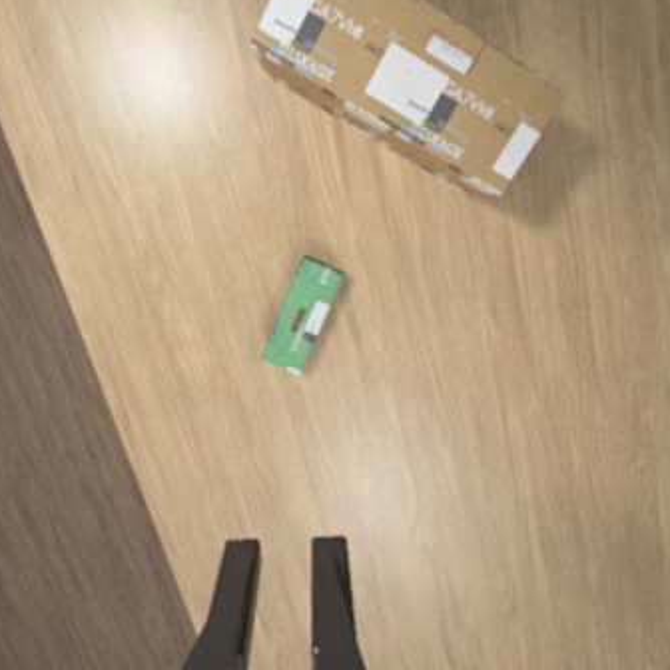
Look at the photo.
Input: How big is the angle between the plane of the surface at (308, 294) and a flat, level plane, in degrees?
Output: 0
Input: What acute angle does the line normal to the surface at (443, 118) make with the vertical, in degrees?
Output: 0
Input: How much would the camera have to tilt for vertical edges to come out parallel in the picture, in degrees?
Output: 72
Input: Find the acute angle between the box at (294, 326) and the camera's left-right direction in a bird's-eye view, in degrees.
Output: 66
